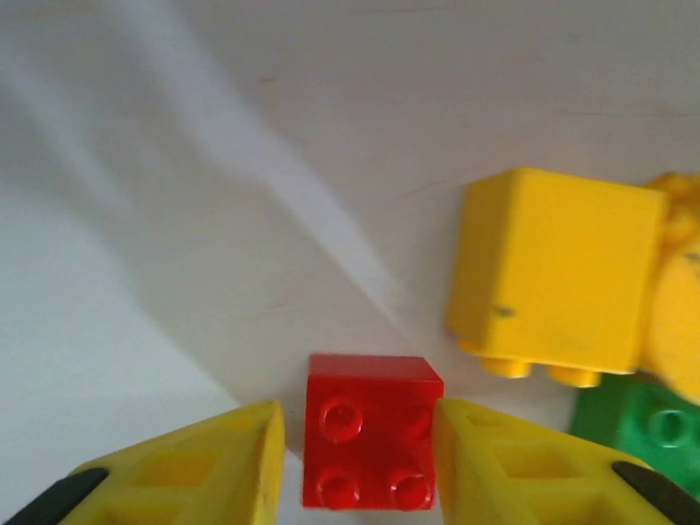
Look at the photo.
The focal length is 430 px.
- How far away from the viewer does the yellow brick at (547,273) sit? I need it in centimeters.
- Roughly 8.5 centimeters
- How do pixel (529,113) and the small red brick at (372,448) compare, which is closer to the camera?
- The small red brick at (372,448)
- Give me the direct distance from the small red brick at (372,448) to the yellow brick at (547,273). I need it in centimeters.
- Roughly 5.2 centimeters
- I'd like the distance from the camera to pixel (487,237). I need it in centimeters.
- Roughly 9.3 centimeters
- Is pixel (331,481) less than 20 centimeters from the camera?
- Yes
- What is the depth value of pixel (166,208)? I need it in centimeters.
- Roughly 11.0 centimeters
